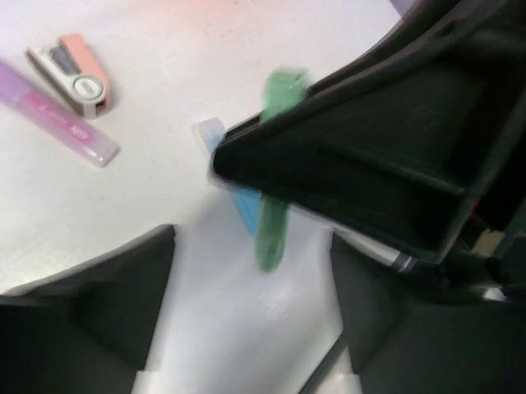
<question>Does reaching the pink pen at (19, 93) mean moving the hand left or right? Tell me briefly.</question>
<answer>Looks like left.</answer>
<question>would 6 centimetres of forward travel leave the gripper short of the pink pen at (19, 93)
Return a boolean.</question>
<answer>true</answer>
